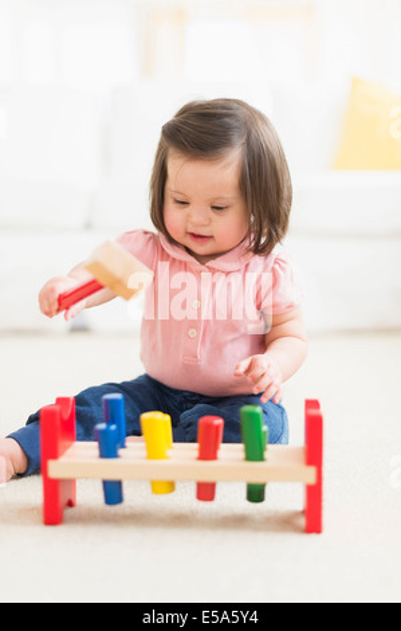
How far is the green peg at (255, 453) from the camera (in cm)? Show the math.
Endpoints: (252, 405), (260, 503)
Physical size ≈ 10.1 cm
Size in pixels = √((260 - 252)² + (503 - 405)²) = 98 px
Focal length ≈ 710 px
Depth = focal length · physical size / size in pixels = 710 · 10.1 / 98 = 73.2 cm
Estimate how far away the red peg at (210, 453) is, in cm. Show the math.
Endpoints: (211, 416), (206, 501)
Physical size ≈ 8.9 cm
Size in pixels = √((211 - 206)² + (501 - 416)²) = 85 px
Depth = focal length · physical size / size in pixels = 710 · 8.9 / 85 = 74.3 cm
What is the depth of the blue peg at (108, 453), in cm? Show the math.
Endpoints: (105, 423), (116, 505)
Physical size ≈ 8.6 cm
Size in pixels = √((116 - 105)² + (505 - 423)²) = 83 px
Depth = focal length · physical size / size in pixels = 710 · 8.6 / 83 = 73.6 cm
